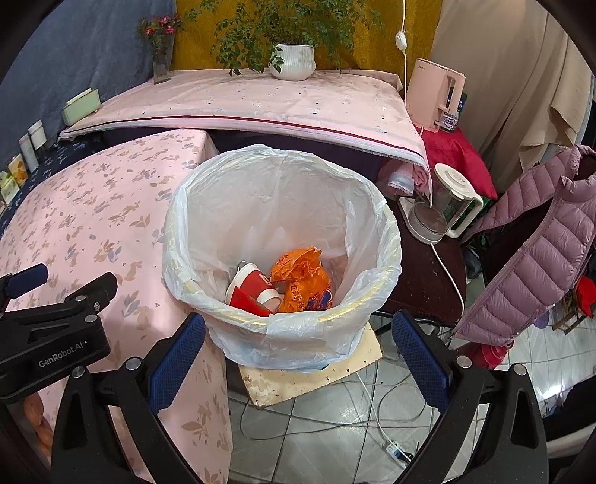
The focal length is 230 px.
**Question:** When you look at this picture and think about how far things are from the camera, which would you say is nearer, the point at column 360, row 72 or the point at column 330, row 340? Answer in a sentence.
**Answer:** Of the point at column 360, row 72 and the point at column 330, row 340, the camera is closer to the point at column 330, row 340.

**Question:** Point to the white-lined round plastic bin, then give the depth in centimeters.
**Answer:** column 373, row 208, 26.3 cm

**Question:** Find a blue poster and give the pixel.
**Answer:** I'd need a view that shows the blue poster, and this one doesn't.

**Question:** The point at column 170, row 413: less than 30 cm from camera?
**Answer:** yes

